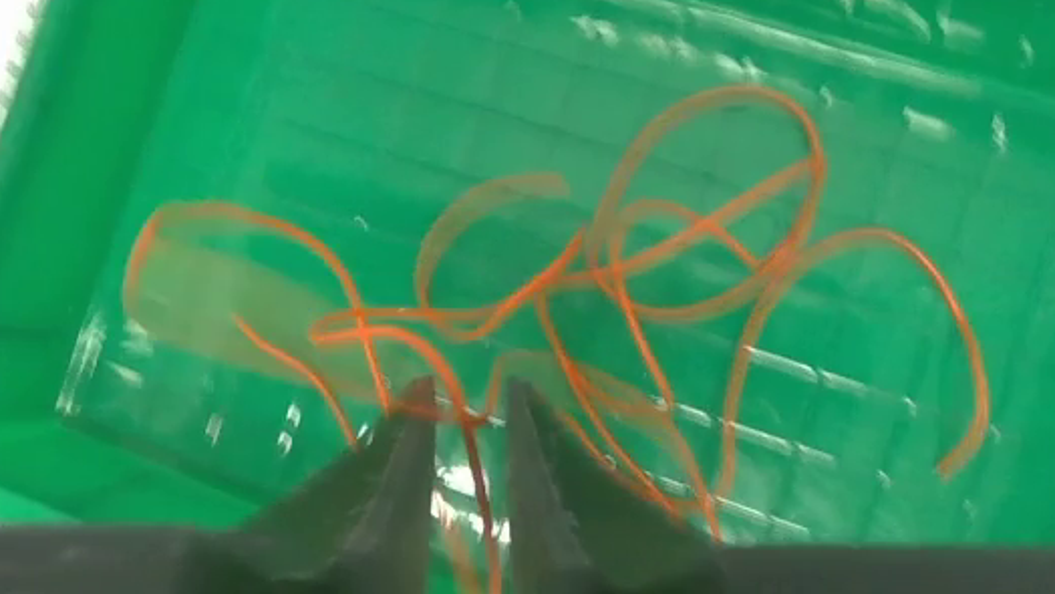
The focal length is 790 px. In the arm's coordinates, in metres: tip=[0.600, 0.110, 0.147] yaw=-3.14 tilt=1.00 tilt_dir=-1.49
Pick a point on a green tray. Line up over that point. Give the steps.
Green tray: pixel (323, 27)
Where the gripper would land: (513, 411)
Error right in the image ≈ -0.068 m
Error up in the image ≈ 0.138 m
Image right, in the arm's axes = (cos(yaw), sin(yaw)) = (cos(-3.14), sin(-3.14)) = (-1.000, -0.002)
Image up, in the arm's axes = (-sin(yaw), cos(yaw)) = (0.002, -1.000)
Move = error right * image right + error up * image up = -0.068 * (-1.000, -0.002) + 0.138 * (0.002, -1.000) = (0.068, -0.138) m
New position = tip + move = (0.600, 0.110) + (0.068, -0.138) = (0.668, -0.028) m
Length of the move = sqrt(0.068^2 + (-0.138)^2) = 0.154 m
Already lined up (within 0.02 m)? 0.154 >= 0.02, so no
